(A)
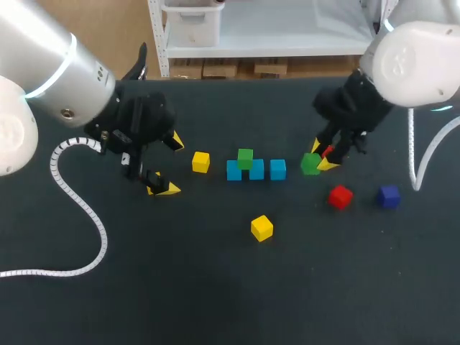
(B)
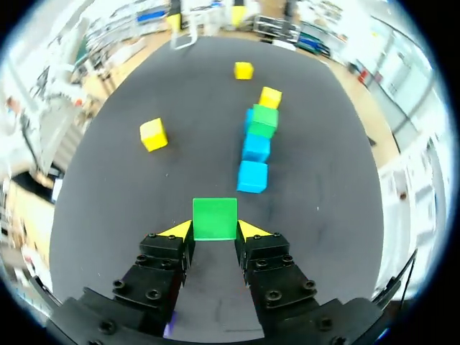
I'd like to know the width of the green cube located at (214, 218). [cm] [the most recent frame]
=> 3.0
